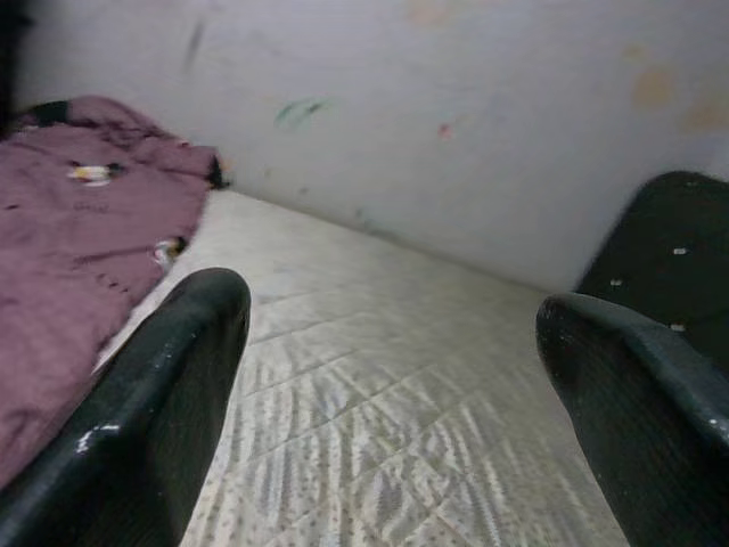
[request] The surface at (655, 378) or the surface at (448, 451), which one's closer?
[reply] Comparing how far the surface at (448, 451) and the surface at (655, 378) are from the camera, the nearer is the surface at (655, 378).
[request] From the camera's point of view, how much farther is the surface at (291, 114) than the surface at (191, 370)?
[reply] How much farther the surface at (291, 114) is than the surface at (191, 370) from the camera: 124.1 cm.
[request] Of the surface at (218, 32) and the surface at (247, 524), which lies nearer to the camera?
[reply] From the camera's viewpoint, the closer of the surface at (218, 32) and the surface at (247, 524) is the surface at (247, 524).
[request] From where this photo was taken, how far away is the surface at (74, 128)?
[reply] The distance from the camera to the surface at (74, 128) is 114.0 cm.
[request] Tell me how far it is between the surface at (191, 370) and the surface at (655, 378).
[reply] The Euclidean distance from the surface at (191, 370) to the surface at (655, 378) measures 6.8 cm.
